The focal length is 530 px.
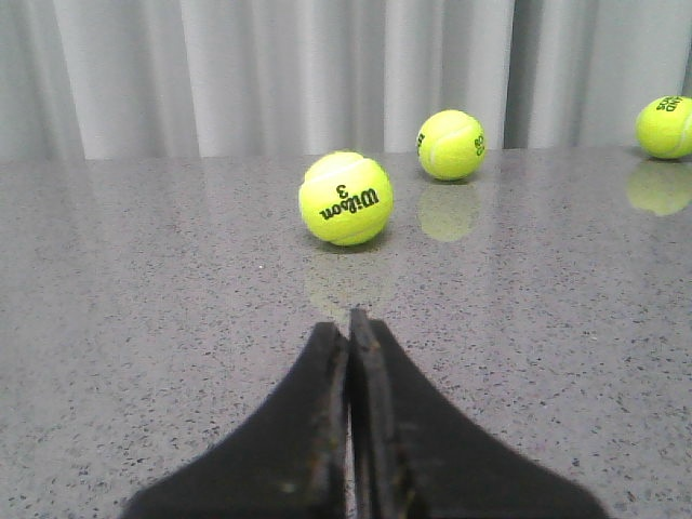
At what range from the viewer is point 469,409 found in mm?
231

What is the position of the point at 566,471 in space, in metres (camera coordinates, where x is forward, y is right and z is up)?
(0.198, 0.081, -0.088)

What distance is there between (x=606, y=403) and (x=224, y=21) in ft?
1.818

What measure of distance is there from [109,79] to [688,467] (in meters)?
0.656

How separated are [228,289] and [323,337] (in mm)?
248

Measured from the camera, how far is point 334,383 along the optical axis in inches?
3.55

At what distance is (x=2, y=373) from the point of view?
27.3 cm

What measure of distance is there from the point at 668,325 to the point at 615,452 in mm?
106

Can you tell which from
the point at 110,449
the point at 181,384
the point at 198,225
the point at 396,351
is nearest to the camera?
the point at 396,351

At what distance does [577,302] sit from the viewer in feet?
1.008

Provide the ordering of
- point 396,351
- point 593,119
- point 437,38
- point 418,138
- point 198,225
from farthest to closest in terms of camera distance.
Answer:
point 593,119
point 437,38
point 418,138
point 198,225
point 396,351

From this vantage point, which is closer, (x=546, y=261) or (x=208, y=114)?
(x=546, y=261)

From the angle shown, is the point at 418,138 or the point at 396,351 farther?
the point at 418,138

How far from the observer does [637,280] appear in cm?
32.7

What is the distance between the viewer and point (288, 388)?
8.8 cm

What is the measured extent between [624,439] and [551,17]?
52.0cm

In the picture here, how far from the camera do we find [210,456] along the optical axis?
0.066 m

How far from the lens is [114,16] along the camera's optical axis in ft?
2.001

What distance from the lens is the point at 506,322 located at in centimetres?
29.2

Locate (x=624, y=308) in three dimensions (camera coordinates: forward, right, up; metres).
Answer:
(0.298, 0.155, -0.041)

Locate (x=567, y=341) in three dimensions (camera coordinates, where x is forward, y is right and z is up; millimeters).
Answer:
(274, 113, -54)

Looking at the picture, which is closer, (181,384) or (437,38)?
(181,384)

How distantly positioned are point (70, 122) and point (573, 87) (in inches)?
24.15
